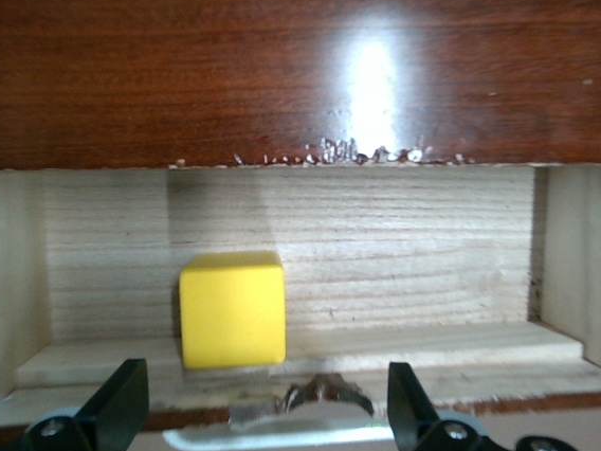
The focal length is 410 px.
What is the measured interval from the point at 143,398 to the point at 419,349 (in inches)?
5.65

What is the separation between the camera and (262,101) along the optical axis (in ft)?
0.493

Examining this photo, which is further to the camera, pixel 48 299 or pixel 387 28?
pixel 48 299

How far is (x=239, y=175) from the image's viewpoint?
0.780 ft

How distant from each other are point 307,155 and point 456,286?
0.156 m

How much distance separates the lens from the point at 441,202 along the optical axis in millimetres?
252

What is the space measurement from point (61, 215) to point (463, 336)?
0.796ft

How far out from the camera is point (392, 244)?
251 millimetres

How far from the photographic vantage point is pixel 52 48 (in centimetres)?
14.3

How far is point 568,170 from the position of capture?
0.237 meters

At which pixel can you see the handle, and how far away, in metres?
[276,433], 0.219 metres

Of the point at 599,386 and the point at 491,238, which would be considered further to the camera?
the point at 491,238

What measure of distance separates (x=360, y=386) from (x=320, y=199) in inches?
4.16

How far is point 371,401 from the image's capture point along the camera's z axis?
0.620ft

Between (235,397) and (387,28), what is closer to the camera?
(387,28)

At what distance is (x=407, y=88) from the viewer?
0.155 metres

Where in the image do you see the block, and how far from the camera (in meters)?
(231,308), 0.194 meters

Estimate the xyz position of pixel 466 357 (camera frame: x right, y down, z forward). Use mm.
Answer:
(89, 71, 221)

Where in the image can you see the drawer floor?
(402, 254)

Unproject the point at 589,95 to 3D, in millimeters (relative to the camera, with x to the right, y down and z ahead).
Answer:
(117, -52, 164)
